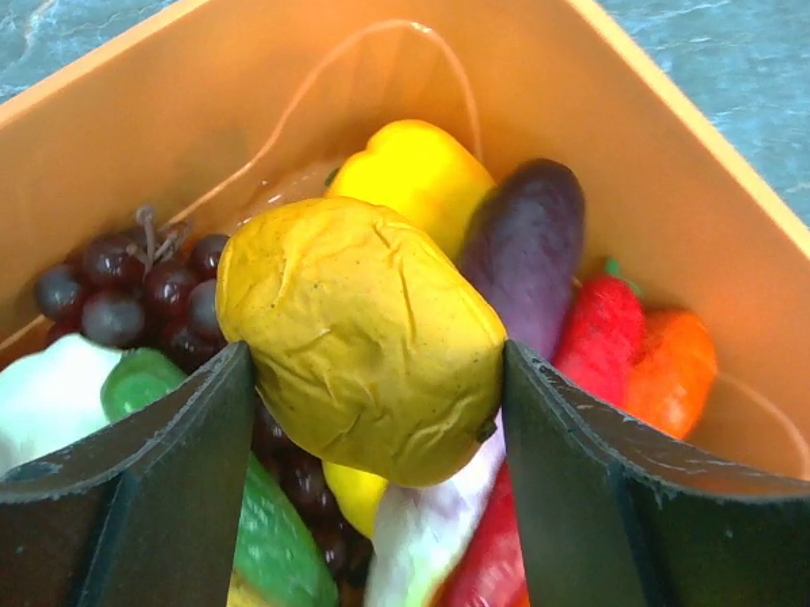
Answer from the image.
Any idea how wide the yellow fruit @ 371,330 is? Approximately 7.9 centimeters.
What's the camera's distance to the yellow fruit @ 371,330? Approximately 13.3 centimeters.
